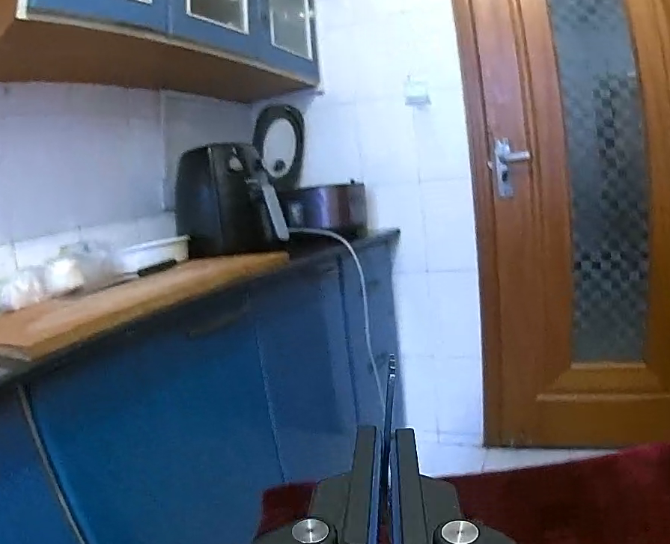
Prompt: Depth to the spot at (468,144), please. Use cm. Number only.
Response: 136

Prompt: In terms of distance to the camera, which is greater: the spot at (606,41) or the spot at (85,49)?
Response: spot at (606,41)

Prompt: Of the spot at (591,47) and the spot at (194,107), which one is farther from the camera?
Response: spot at (194,107)

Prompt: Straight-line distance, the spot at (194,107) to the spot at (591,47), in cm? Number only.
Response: 125

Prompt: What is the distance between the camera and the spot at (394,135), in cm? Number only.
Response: 147

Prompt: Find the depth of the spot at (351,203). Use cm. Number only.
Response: 139

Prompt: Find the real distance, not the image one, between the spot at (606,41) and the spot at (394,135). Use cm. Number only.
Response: 76

